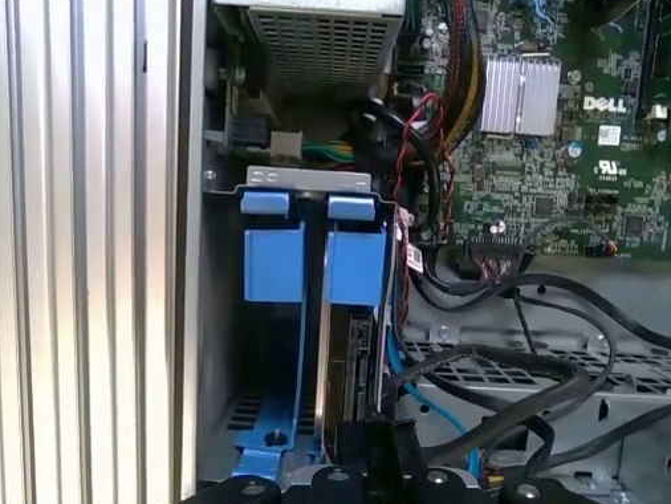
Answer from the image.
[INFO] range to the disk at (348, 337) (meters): 0.197
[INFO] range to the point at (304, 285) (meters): 0.194
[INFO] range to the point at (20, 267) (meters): 0.345
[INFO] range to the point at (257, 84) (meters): 0.216
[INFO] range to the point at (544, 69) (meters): 0.312
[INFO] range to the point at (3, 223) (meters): 0.342
